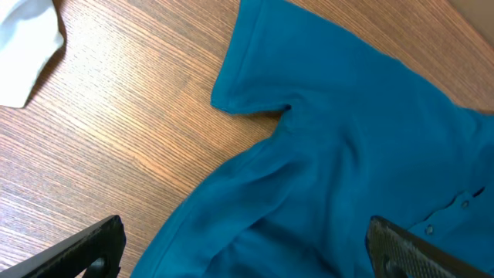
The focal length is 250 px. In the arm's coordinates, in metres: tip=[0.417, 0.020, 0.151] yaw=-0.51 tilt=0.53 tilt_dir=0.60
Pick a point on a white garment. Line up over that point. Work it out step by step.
White garment: at (32, 38)
Where the gripper would land: (205, 174)
Error right in the image ≈ -0.142 m
Error up in the image ≈ 0.114 m
Image right, in the arm's axes = (cos(yaw), sin(yaw)) = (cos(-0.51), sin(-0.51)) = (0.873, -0.488)
Image up, in the arm's axes = (-sin(yaw), cos(yaw)) = (0.488, 0.873)
Move = error right × image right + error up × image up = -0.142 × (0.873, -0.488) + 0.114 × (0.488, 0.873) = (-0.068, 0.169) m
Goal = tip + move = (0.417, 0.020) + (-0.068, 0.169) = (0.349, 0.189) m
Length of the move = √((-0.068)² + 0.169²) = 0.182 m
Lined up already (within 0.02 m)? 0.182 ≥ 0.02, so no
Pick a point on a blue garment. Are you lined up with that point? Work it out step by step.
Blue garment: at (376, 150)
Where the gripper would land: (205, 174)
Error right in the image ≈ 0.184 m
Error up in the image ≈ 0.025 m
Image right, in the arm's axes = (cos(yaw), sin(yaw)) = (cos(-0.51), sin(-0.51)) = (0.873, -0.488)
Image up, in the arm's axes = (-sin(yaw), cos(yaw)) = (0.488, 0.873)
Move = error right × image right + error up × image up = 0.184 × (0.873, -0.488) + 0.025 × (0.488, 0.873) = (0.173, -0.068) m
Goal = tip + move = (0.417, 0.020) + (0.173, -0.068) = (0.590, -0.048) m
Length of the move = √(0.173² + (-0.068)²) = 0.186 m
Lined up (within 0.02 m)? 0.186 ≥ 0.02, so no
